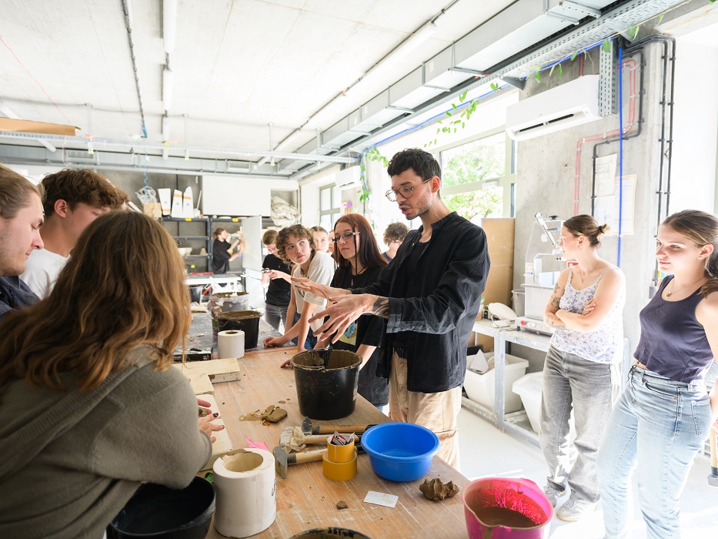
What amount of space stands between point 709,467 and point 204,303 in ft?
14.0

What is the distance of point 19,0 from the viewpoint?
308 centimetres

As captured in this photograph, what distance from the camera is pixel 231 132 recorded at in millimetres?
6847

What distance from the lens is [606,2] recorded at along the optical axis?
8.75 ft

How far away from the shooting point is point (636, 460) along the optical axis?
2018mm

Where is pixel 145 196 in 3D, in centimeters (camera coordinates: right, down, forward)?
(-426, -145, 874)

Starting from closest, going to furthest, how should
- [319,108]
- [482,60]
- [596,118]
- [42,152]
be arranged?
[596,118], [482,60], [319,108], [42,152]

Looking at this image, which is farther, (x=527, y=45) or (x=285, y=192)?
(x=285, y=192)

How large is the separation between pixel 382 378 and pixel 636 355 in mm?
1182

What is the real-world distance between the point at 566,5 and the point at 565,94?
23.2 inches

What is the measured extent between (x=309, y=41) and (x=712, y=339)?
3.50 metres

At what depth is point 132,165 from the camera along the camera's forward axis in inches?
316

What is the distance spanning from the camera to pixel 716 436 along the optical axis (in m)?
2.64

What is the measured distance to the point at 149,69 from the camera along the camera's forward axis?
4.31 m

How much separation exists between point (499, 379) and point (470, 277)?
7.71ft

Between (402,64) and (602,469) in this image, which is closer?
(602,469)

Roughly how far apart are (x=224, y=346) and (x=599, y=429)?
2044 millimetres

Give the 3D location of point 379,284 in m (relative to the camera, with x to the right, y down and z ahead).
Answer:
(0.10, 0.07, 2.05)

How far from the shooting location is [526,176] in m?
3.87

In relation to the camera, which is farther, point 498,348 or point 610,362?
point 498,348

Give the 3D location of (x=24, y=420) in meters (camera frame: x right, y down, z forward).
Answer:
(-0.55, 0.25, 0.71)

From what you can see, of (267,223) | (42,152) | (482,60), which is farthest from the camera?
(267,223)

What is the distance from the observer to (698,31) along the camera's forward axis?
2.80 metres
